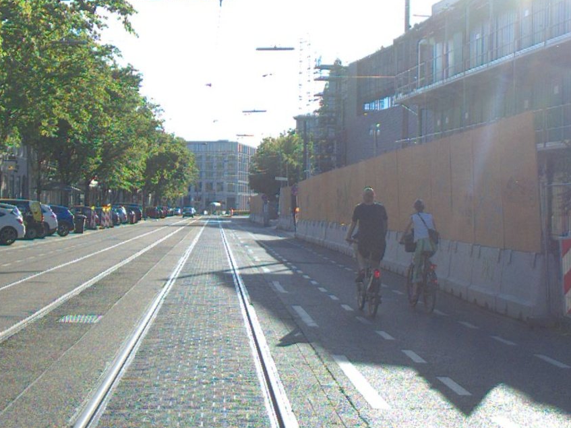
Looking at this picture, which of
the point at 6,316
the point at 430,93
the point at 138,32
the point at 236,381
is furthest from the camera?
the point at 430,93

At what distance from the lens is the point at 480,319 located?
654 inches

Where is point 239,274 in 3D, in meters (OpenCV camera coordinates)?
(-1.08, 1.35, 25.40)

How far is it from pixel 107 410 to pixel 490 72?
32.2m

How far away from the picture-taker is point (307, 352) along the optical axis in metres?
11.6

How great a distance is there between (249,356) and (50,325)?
12.3ft

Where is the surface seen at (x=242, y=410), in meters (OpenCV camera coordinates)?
(-0.33, 1.42, 8.25)

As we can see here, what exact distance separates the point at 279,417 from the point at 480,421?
1.48 metres

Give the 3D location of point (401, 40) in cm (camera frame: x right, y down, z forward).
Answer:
(512, -734, 4844)

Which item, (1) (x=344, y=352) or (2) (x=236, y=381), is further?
(1) (x=344, y=352)

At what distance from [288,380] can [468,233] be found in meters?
11.7

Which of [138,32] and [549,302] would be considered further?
[138,32]

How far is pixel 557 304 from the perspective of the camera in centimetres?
1609

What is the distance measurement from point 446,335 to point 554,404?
4827 millimetres

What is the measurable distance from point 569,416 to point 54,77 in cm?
4286

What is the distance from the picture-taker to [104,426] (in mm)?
7561

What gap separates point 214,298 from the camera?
18042 millimetres

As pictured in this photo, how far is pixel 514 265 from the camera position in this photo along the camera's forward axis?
57.5ft

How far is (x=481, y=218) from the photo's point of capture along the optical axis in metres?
19.9

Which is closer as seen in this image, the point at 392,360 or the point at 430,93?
the point at 392,360

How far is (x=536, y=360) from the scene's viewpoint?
38.2ft

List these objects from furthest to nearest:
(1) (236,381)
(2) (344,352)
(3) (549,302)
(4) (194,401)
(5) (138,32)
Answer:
(5) (138,32) > (3) (549,302) > (2) (344,352) > (1) (236,381) > (4) (194,401)

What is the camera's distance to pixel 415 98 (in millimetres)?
46819
